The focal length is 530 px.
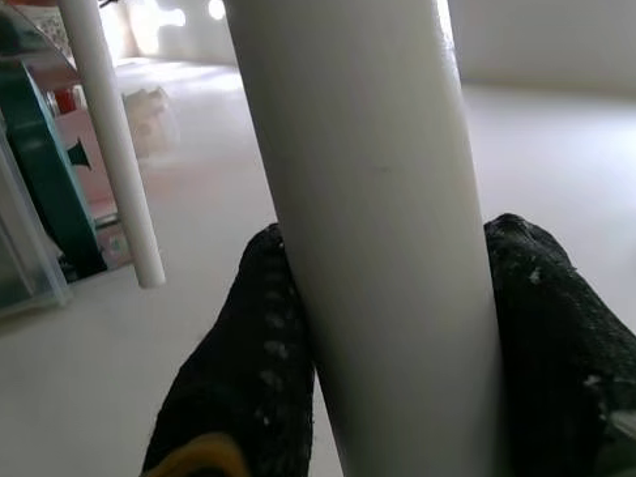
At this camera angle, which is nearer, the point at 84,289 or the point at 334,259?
the point at 334,259

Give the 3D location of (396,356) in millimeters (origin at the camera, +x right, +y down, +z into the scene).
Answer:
(10, 15, 68)

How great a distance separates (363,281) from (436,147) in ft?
0.062

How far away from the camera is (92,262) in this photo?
0.822m

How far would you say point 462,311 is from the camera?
2.63 inches

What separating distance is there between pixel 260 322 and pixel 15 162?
775 millimetres

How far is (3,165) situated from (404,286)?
30.23 inches

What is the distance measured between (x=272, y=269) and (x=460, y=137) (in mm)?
31

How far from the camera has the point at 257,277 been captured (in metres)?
0.074

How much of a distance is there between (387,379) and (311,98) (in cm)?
3.7

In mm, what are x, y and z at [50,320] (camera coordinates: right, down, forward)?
(-367, 112, 753)

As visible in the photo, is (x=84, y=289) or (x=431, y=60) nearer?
(x=431, y=60)

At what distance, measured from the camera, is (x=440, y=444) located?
0.070 m

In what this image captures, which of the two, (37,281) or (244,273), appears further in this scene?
(37,281)

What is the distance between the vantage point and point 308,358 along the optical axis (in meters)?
0.070

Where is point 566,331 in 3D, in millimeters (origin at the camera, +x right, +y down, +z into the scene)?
(27, 10, 57)

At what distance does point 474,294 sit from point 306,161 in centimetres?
2.7

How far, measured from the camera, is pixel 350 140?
0.202 ft

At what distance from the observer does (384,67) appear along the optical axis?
0.060 meters

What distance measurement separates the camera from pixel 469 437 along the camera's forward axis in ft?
0.229

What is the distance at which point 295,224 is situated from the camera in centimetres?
7.0
